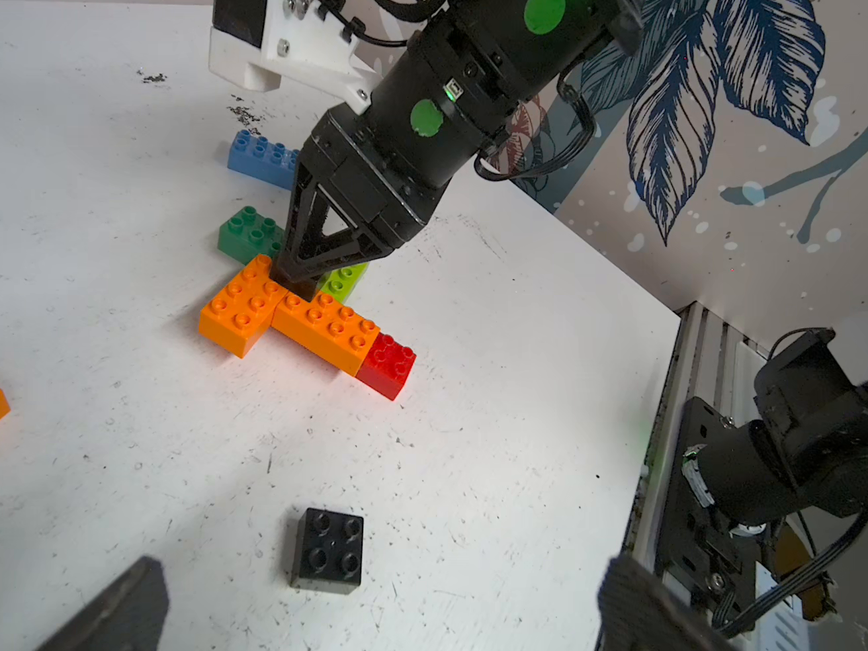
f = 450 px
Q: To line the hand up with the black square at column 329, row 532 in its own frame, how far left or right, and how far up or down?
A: 27 mm left, 104 mm down
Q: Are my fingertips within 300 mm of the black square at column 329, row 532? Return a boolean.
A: True
